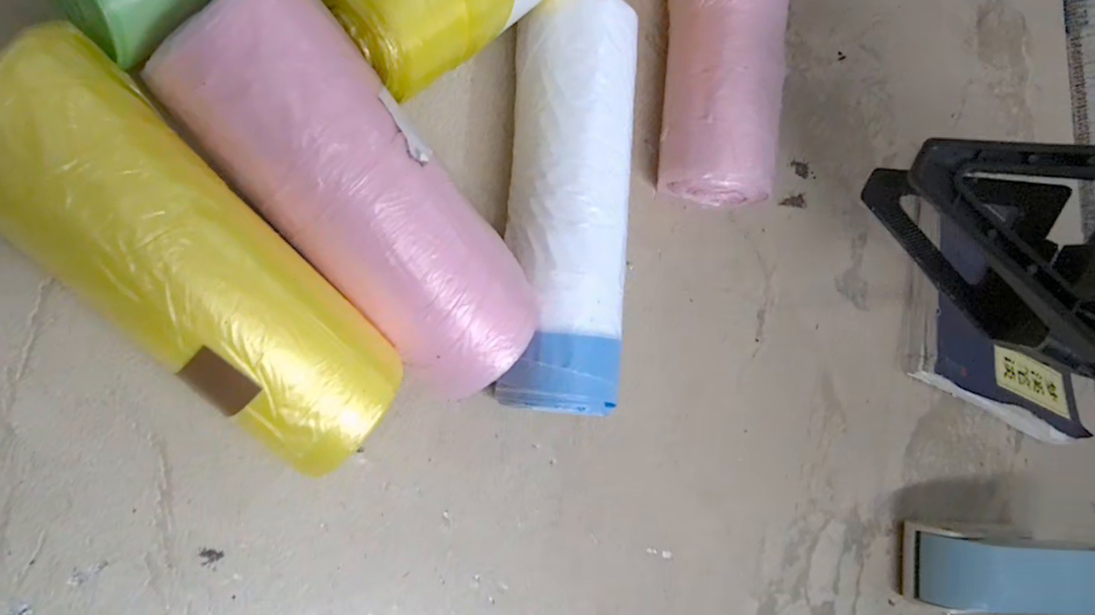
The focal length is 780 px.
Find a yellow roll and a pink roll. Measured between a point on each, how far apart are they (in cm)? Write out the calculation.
Yellow roll: at (54, 150), depth ≈ 18.4 cm
Pink roll: at (263, 77), depth ≈ 20.8 cm
Offset in the image plane ≈ 4.7 cm
Depth offset = 20.8 - 18.4 = 2.4 cm
Total distance = √(offset in the image plane² + depth offset²) = √(4.7² + 2.4²) = 5.3 cm
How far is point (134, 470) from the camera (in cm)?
22.5
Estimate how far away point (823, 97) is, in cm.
42.4
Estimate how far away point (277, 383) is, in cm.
21.0
